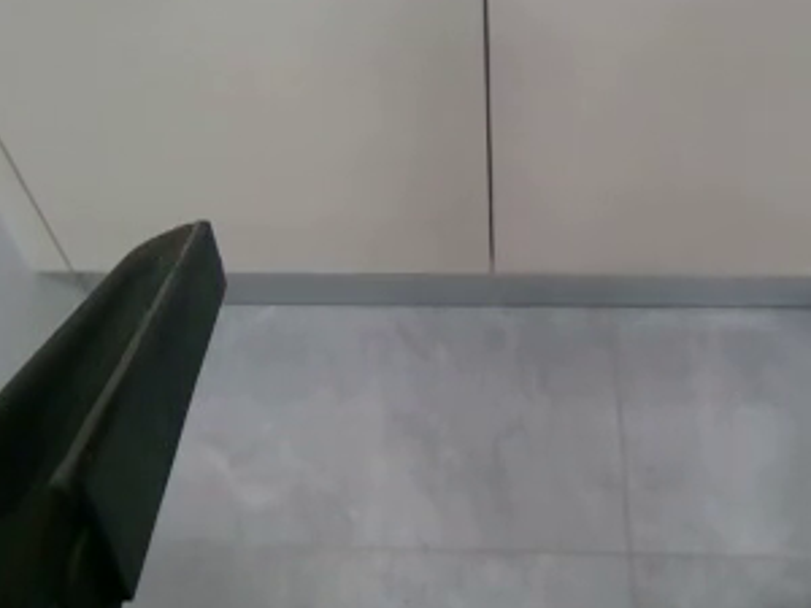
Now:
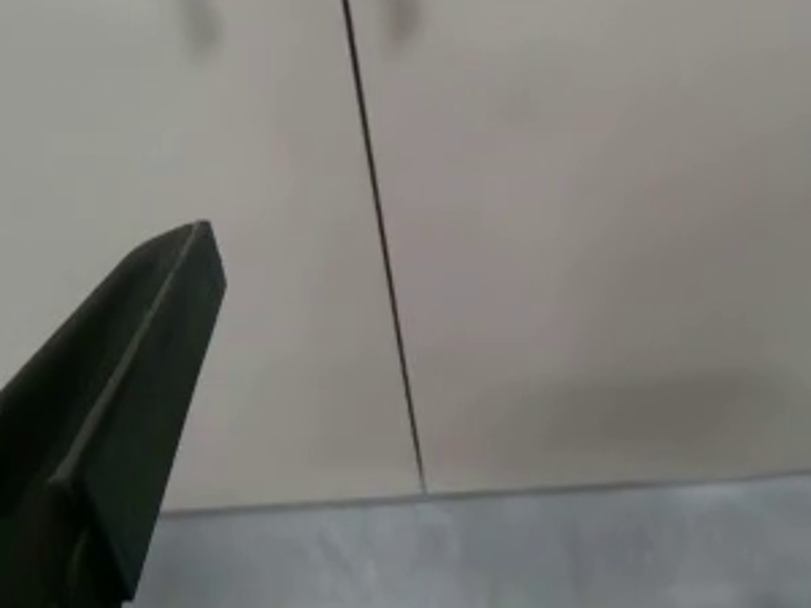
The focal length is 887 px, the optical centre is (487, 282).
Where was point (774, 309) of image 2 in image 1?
[778, 91]
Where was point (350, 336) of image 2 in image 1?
[452, 92]
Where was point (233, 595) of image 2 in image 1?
[330, 364]
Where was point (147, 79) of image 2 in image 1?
out of view
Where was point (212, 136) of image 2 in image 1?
out of view
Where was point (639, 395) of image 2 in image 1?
[670, 174]
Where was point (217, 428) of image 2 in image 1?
[341, 180]
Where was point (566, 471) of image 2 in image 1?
[609, 253]
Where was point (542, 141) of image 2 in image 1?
out of view
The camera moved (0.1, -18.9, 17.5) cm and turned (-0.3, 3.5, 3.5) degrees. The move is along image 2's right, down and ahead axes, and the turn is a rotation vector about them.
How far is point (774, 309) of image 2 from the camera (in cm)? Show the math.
Same point in image 1: (778, 91)
Lens distortion: small
Corrected for the turn = (778, 91) rotated by (0.3, -3.5, -3.5) degrees = (707, 74)
Disparity in y = 74 - 309 = -235 px
Pixels from centre = 74 - 282 = -208 px
Depth = (focal length * move down - pixels from centre * move ahead) / disparity = (887 * (-18.9) - (-208) * 17.5) / (-235) = (-16764.3 - (-3640)) / (-235) = -13124.3 / (-235) = 55.8 cm
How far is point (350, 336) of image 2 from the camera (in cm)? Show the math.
Same point in image 1: (452, 92)
Lens distortion: small
Corrected for the turn = (452, 92) rotated by (0.3, -3.5, -3.5) degrees = (386, 90)
Disparity in y = 90 - 336 = -246 px
Pixels from centre = 90 - 282 = -192 px
Depth = (focal length * move down - pixels from centre * move ahead) / disparity = (887 * (-18.9) - (-192) * 17.5) / (-246) = (-16764.3 - (-3360)) / (-246) = -13404.3 / (-246) = 54.5 cm
